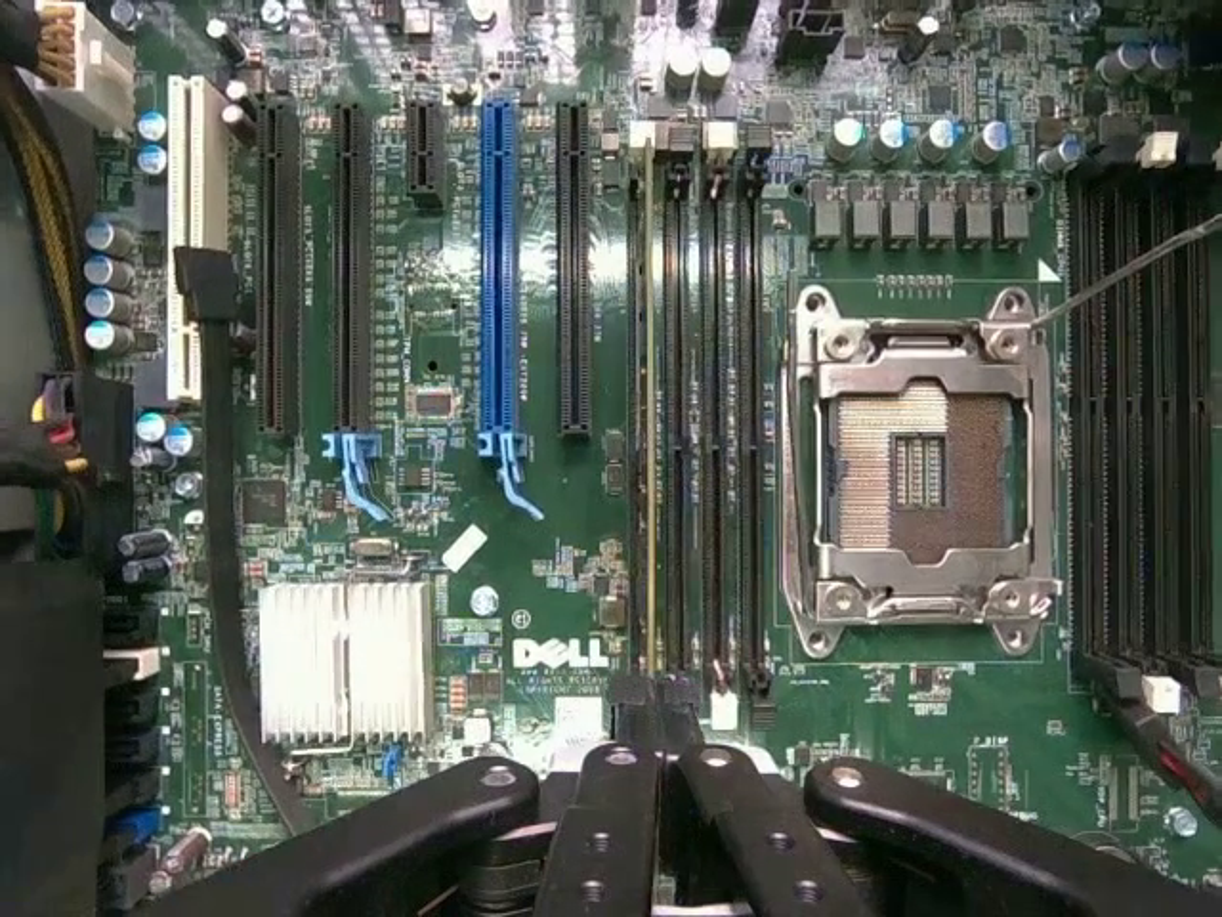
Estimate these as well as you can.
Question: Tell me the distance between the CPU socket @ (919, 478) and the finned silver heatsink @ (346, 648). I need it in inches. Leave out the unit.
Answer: 6.4

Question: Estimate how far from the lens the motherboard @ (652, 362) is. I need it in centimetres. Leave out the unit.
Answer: 20.7

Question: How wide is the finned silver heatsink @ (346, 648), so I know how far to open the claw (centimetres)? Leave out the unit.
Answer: 4.5

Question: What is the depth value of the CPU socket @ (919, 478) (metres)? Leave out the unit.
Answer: 0.207

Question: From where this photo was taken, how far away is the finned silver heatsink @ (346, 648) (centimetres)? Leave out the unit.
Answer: 20.0

